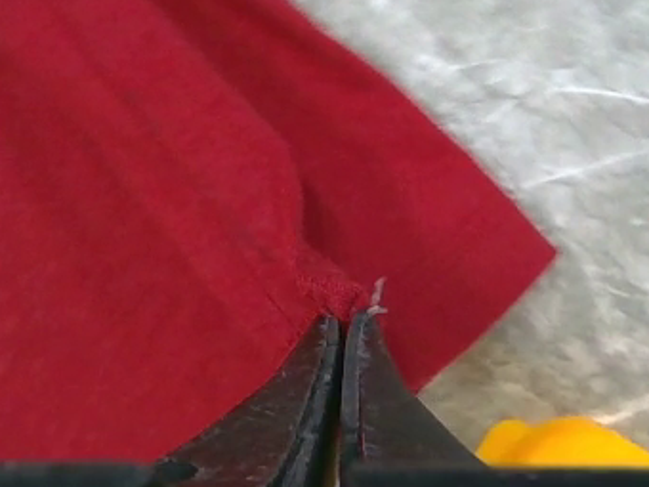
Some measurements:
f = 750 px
Q1. Range to the spot at <375, 73> in centimetres? Answer in JSON.
A1. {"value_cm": 21.5}

Q2. From the camera, how far is the spot at <138, 115> in centimetres? Answer in JSON.
A2. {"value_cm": 21.0}

Q3. Estimate depth: the spot at <155, 109>. (Unit: centimetres) Answer in JSON.
A3. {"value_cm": 21.0}

Q4. distance from camera to the spot at <172, 222> in centimetres? Answer in JSON.
A4. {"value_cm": 21.6}

